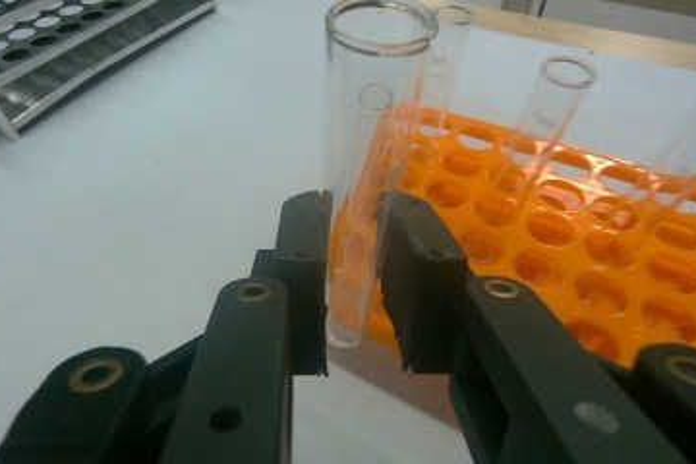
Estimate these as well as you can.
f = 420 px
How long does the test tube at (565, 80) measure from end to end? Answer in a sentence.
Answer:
Judging from the image, the test tube at (565, 80) is about 70mm long.
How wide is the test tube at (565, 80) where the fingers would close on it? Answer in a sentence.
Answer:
The real width of the test tube at (565, 80) is roughly 15mm.
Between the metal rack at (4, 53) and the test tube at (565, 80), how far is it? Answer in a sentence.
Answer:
The actual distance between the test tube at (565, 80) and the metal rack at (4, 53) is close to 337mm.
